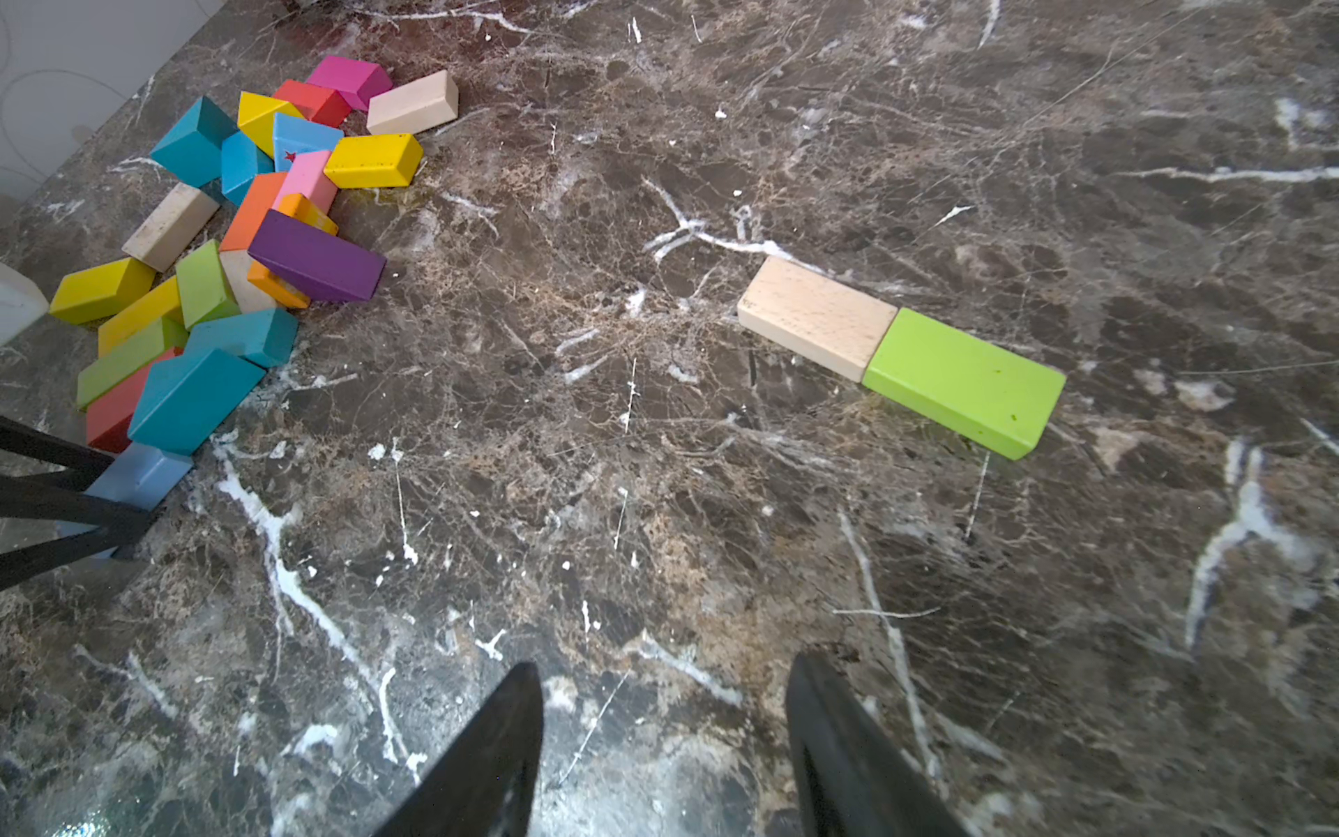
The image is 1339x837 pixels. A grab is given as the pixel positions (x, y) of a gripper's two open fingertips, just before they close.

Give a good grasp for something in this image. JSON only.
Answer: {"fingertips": [[847, 408], [907, 302]]}

